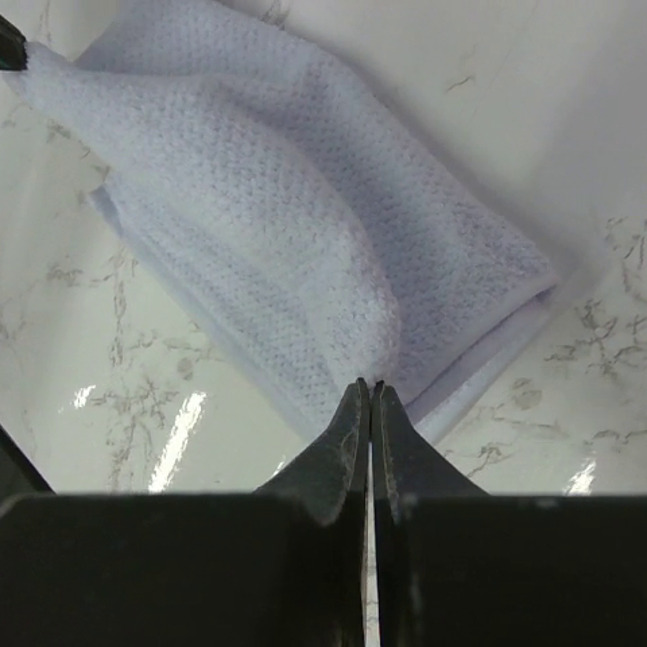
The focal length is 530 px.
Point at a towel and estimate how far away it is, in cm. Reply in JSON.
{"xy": [305, 228], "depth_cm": 17.7}
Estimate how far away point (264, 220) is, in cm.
17.9
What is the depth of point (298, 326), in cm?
25.3
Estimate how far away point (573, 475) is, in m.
0.210
